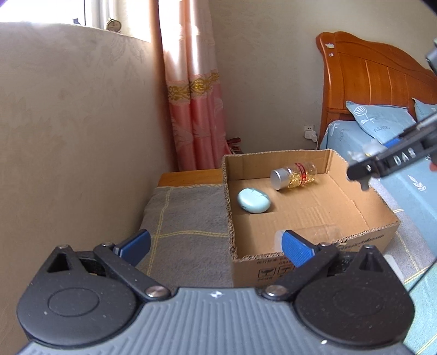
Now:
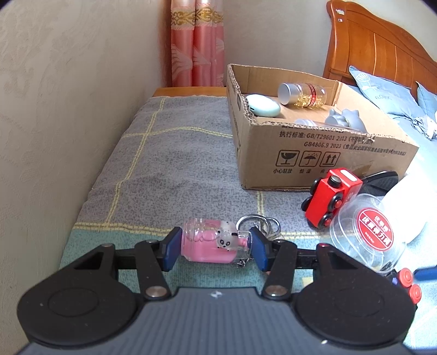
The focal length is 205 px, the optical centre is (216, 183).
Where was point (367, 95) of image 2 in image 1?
[365, 130]
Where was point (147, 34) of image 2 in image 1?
[145, 121]
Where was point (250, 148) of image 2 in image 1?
[235, 272]
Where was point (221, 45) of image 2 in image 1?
[219, 103]
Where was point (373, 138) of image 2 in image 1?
[344, 242]
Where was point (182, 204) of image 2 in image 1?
hidden
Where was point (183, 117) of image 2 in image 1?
[187, 216]
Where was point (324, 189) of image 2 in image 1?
hidden
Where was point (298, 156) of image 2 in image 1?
[275, 269]
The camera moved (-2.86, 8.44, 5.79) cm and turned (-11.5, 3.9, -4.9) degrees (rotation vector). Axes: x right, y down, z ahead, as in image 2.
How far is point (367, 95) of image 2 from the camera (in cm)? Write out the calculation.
In image 1: (365, 130)
Lens distortion: too large to triangulate
Depth by eye ≈ 86.4 cm
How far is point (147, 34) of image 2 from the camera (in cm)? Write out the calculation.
In image 1: (145, 121)
Lens distortion: too large to triangulate
Depth by eye ≈ 35.9 cm
